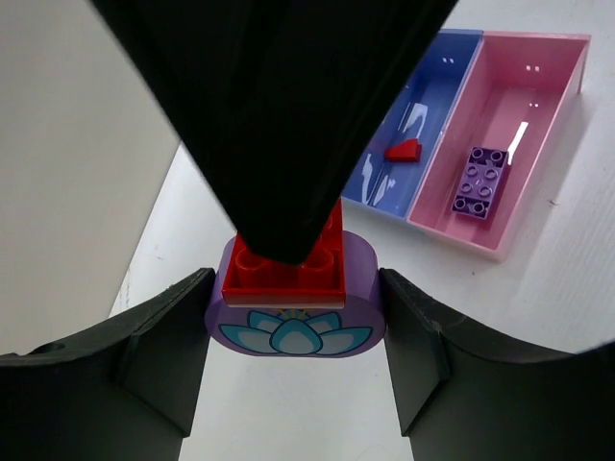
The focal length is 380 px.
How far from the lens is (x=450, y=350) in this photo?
0.07 metres

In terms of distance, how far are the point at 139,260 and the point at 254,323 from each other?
540 millimetres

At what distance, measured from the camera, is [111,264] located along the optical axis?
1.951ft

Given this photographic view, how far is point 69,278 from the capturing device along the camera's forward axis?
0.55 metres

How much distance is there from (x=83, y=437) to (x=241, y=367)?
0.41m

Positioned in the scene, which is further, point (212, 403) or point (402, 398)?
point (212, 403)

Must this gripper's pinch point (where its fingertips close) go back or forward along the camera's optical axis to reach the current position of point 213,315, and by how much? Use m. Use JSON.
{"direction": "back", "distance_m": 0.023}

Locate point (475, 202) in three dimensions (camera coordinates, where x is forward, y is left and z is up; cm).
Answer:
(33.2, -14.6, 3.0)

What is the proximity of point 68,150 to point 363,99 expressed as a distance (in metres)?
0.55

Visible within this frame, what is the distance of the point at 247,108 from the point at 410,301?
0.07m

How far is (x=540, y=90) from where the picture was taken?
1.095 ft

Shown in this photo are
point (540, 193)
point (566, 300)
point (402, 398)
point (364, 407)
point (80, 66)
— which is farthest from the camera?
point (80, 66)

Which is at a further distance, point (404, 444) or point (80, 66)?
point (80, 66)

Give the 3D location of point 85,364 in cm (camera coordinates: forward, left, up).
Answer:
(6.4, 3.9, -2.2)

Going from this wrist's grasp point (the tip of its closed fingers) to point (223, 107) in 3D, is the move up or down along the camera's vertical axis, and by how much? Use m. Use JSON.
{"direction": "up", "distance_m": 0.037}

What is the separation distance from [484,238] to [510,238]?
0.03 metres

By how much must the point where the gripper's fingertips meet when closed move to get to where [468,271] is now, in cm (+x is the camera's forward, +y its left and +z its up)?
(19.2, -15.0, -1.6)

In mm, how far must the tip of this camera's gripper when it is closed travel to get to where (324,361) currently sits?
277

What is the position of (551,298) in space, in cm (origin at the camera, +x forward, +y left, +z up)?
(30.5, -19.7, -5.1)

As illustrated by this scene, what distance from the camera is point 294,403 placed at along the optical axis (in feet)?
1.34

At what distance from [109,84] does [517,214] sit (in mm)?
513

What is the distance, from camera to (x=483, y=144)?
1.154ft

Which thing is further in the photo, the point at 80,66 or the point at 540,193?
the point at 80,66

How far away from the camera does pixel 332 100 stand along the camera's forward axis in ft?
0.20

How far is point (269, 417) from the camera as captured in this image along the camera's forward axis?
16.61 inches

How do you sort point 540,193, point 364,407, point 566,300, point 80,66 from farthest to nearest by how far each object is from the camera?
1. point 80,66
2. point 364,407
3. point 540,193
4. point 566,300

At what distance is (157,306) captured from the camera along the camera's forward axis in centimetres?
10.4
